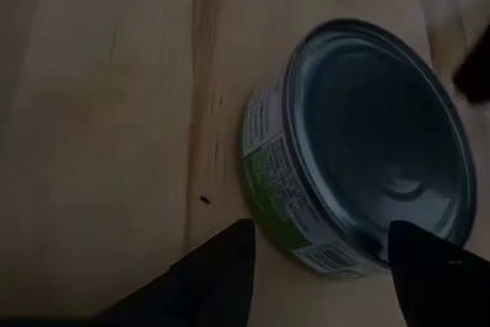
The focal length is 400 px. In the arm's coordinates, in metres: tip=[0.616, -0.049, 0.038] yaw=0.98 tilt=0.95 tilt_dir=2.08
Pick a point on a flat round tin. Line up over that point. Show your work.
Flat round tin: at (366, 149)
Going straight down, the gripper lands at: (325, 240)
Gap right in the image ≈ 0.010 m
Gap up in the image ≈ 0.027 m
Image right, in the arm's axes = (cos(yaw), sin(yaw)) = (cos(0.98), sin(0.98)) = (0.557, 0.830)
Image up, in the arm's axes = (-sin(yaw), cos(yaw)) = (-0.830, 0.557)
Move = gap right × image right + gap up × image up = 0.010 × (0.557, 0.830) + 0.027 × (-0.830, 0.557) = (-0.017, 0.023) m
Target = tip + move = (0.616, -0.049) + (-0.017, 0.023) = (0.599, -0.026) m
Length of the move = √((-0.017)² + 0.023²) = 0.029 m
Already lined up (within 0.02 m)? 0.029 ≥ 0.02, so no
